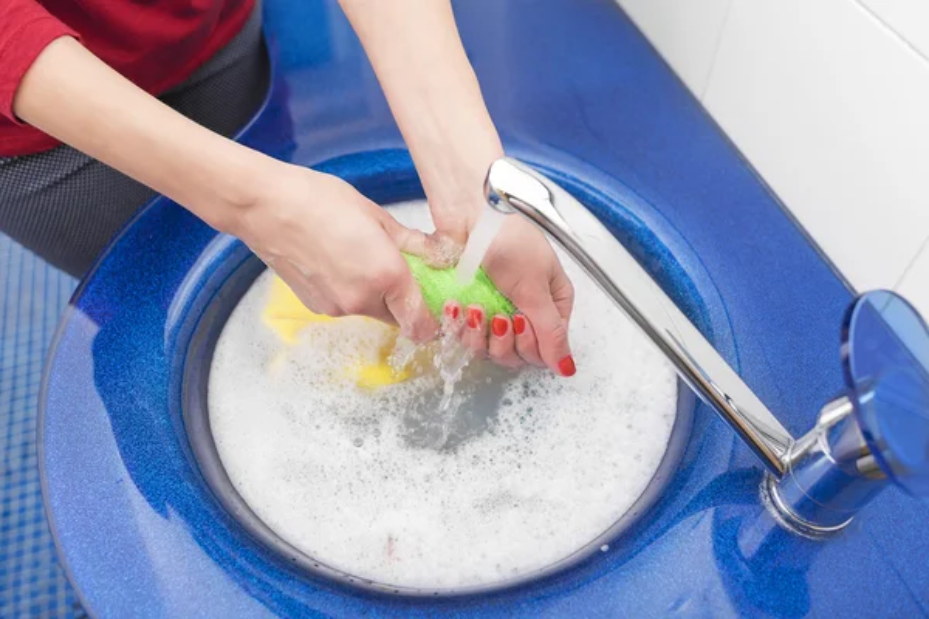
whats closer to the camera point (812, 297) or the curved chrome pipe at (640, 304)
The curved chrome pipe at (640, 304)
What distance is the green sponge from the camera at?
708 mm
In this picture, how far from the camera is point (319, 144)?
838 mm
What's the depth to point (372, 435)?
737 mm
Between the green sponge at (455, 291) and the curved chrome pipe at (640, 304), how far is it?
164 mm
